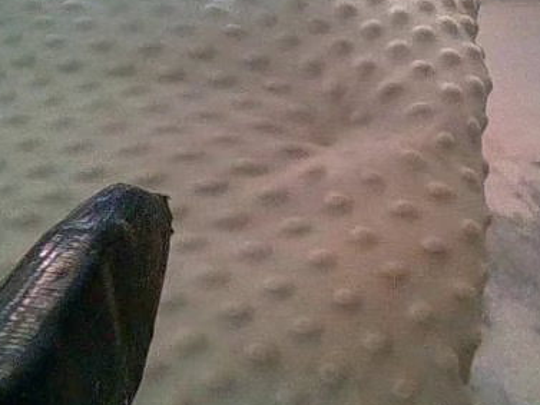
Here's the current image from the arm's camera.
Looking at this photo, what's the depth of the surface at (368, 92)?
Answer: 0.254 metres.
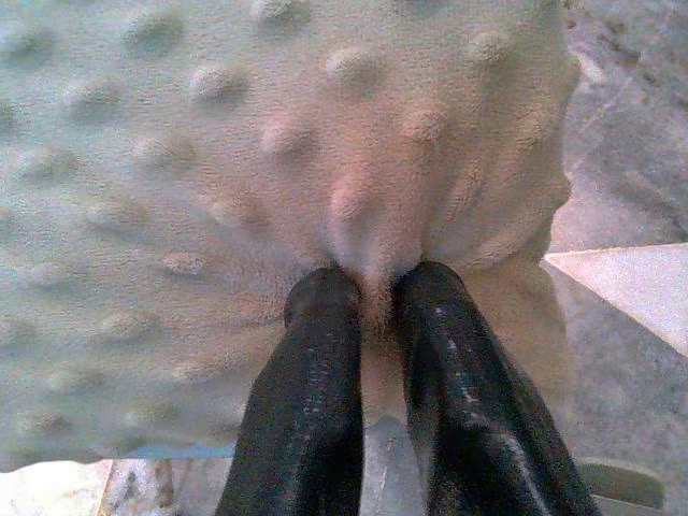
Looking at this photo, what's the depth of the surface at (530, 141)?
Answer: 0.095 metres.
